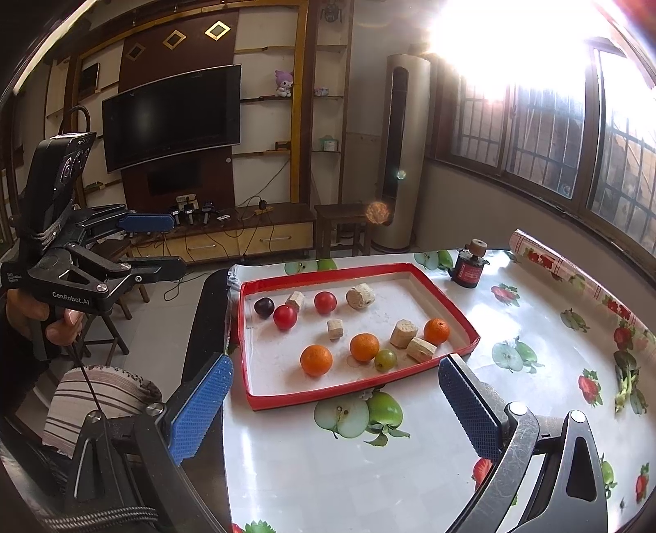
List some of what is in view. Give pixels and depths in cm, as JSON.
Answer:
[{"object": "TV cabinet", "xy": [229, 238], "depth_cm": 177.8}, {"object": "green grape", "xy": [385, 359], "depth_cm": 27.0}, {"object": "red-rimmed tray", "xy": [355, 384], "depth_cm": 23.1}, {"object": "cork lid", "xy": [477, 248], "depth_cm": 40.6}, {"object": "dark plum", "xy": [264, 307], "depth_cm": 34.2}]

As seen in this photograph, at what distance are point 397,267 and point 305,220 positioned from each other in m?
1.520

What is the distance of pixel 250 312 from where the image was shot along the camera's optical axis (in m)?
0.358

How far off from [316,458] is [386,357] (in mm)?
139

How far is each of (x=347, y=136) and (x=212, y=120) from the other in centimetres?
110.5

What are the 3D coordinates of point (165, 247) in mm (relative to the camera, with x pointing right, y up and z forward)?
(-1229, 161, 1626)

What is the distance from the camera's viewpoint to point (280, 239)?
74.16 inches

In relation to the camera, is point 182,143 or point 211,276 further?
point 182,143

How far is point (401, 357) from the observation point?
29.5 centimetres

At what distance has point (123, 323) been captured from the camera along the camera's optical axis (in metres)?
1.278

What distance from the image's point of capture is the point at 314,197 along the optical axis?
2182 mm

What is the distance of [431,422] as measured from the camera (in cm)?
21.6

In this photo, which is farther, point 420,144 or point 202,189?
point 202,189

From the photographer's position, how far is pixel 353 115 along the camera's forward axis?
6.007 ft

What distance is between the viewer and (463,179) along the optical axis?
5.353 ft

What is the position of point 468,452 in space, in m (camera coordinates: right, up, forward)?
(0.144, -0.189, 0.176)

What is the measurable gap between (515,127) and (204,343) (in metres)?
2.012

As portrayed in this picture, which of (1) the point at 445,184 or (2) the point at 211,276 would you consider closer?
(2) the point at 211,276
